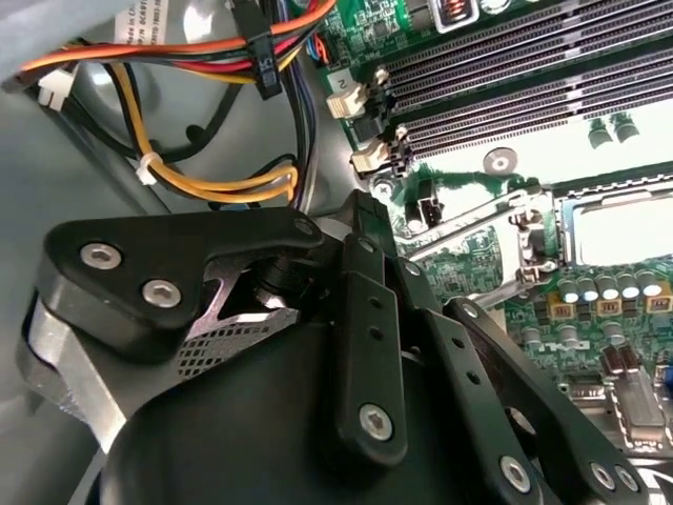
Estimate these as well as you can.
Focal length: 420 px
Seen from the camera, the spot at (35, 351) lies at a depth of 8cm.
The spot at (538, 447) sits 9cm from the camera.
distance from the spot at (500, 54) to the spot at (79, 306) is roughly 12cm
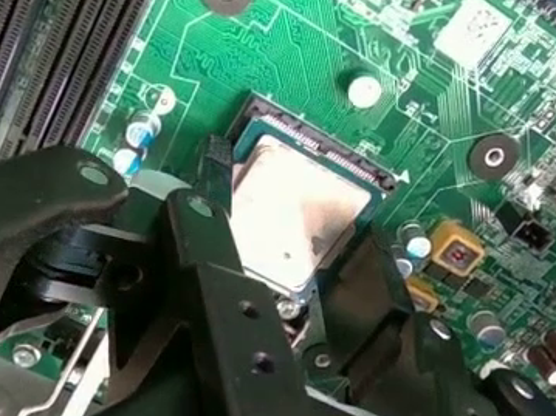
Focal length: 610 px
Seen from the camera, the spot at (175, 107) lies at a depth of 15cm.
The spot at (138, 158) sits 14cm from the camera.
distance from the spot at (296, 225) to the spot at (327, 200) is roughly 1cm
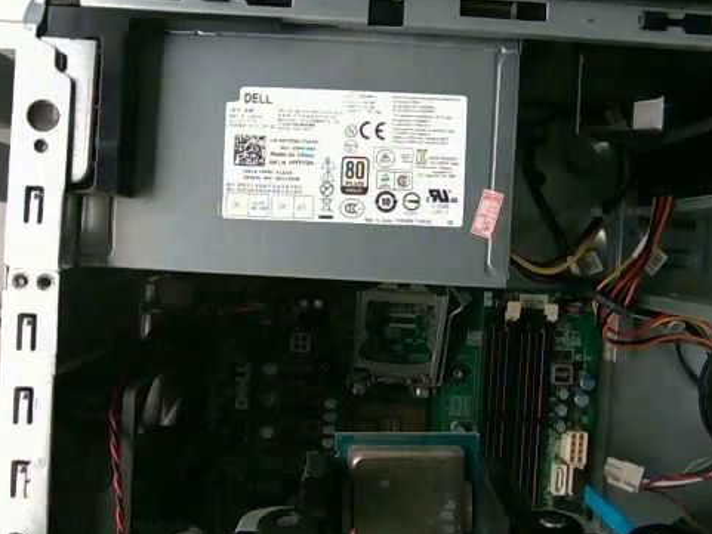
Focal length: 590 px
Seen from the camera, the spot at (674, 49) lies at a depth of 18cm.
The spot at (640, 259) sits 29cm from the camera.
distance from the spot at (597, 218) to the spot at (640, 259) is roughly 3cm
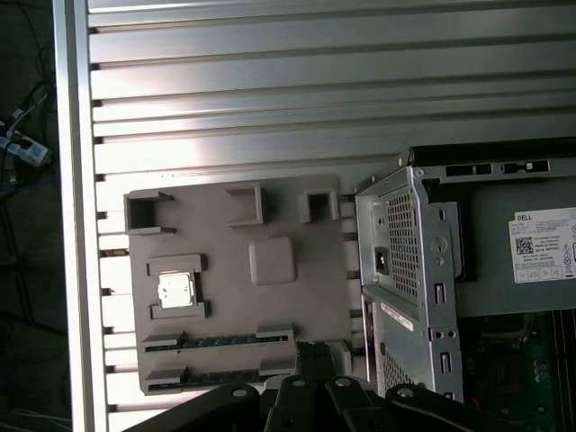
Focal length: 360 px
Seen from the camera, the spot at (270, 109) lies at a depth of 38cm.
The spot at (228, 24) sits 38cm from the camera.
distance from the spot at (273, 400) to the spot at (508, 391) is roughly 35cm
